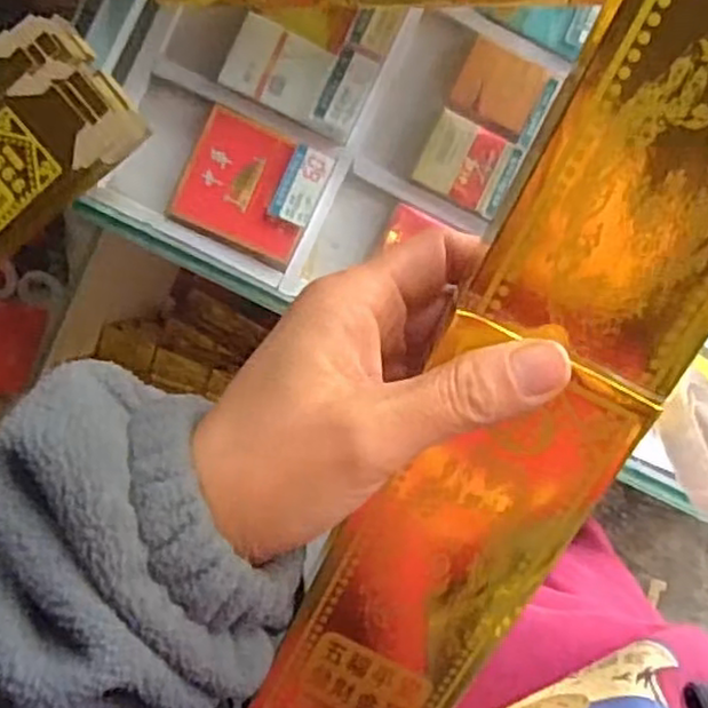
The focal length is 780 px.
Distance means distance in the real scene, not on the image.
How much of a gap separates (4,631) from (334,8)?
0.446 m

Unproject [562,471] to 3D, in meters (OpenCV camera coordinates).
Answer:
(0.062, 0.034, 0.231)

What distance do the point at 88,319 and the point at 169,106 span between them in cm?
32.5

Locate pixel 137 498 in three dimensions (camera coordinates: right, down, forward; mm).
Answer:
(-57, 38, 212)

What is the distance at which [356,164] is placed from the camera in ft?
1.790

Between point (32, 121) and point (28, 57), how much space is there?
0.133 ft

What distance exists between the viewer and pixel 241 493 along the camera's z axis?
21.6 cm

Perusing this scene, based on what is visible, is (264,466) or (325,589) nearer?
(264,466)

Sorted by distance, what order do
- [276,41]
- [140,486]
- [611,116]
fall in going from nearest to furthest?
[611,116], [140,486], [276,41]

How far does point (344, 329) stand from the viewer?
22.8cm

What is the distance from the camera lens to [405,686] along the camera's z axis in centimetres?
27.3

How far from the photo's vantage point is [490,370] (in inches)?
8.35

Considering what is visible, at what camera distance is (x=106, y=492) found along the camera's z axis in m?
0.202

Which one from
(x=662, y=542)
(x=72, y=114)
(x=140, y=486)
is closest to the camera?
(x=140, y=486)

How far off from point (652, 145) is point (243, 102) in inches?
14.91

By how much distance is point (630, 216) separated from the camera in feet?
0.656

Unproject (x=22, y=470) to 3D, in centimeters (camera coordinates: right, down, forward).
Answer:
(-8.5, 3.0, 20.7)

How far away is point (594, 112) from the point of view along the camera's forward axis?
0.628ft

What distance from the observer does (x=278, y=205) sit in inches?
20.55

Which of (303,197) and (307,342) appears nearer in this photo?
(307,342)

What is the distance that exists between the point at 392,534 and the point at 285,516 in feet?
0.170

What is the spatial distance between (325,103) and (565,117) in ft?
1.141

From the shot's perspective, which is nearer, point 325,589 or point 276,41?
point 325,589
